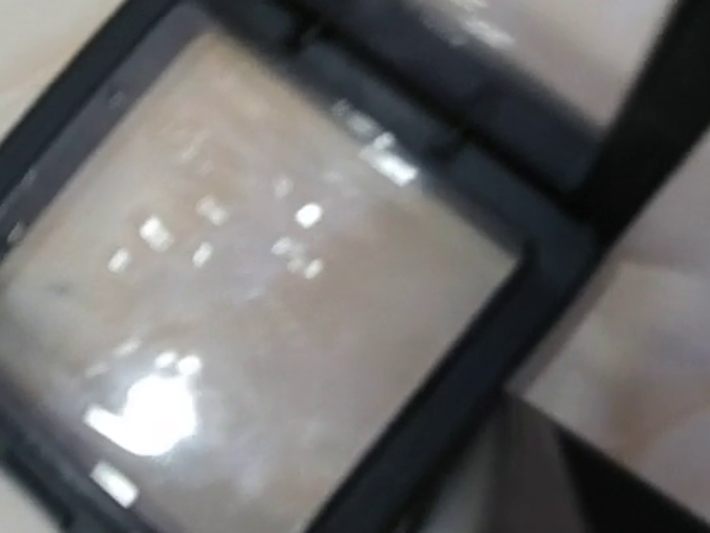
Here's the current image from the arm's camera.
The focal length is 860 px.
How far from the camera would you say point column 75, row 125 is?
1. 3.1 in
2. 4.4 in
2.
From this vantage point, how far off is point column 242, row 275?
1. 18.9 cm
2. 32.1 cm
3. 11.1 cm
3.
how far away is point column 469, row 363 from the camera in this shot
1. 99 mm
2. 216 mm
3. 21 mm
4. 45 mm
1.
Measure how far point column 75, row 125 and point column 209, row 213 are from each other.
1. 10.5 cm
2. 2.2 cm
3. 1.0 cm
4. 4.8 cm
2.
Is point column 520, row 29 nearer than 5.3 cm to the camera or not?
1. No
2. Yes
1.
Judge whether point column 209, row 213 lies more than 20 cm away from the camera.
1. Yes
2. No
2.
